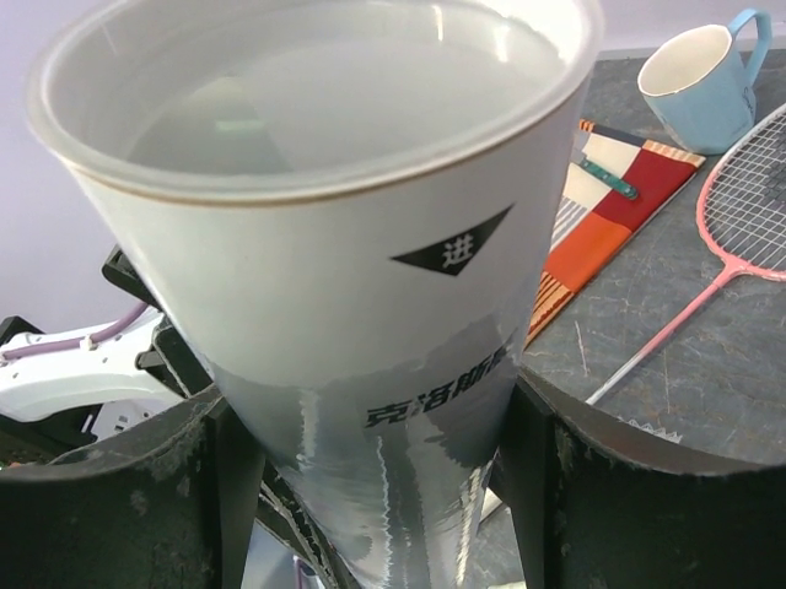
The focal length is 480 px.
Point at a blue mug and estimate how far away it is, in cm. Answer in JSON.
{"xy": [700, 101], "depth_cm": 44.6}
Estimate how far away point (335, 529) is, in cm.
12.9
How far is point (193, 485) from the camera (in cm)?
8.6
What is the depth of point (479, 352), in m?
0.082
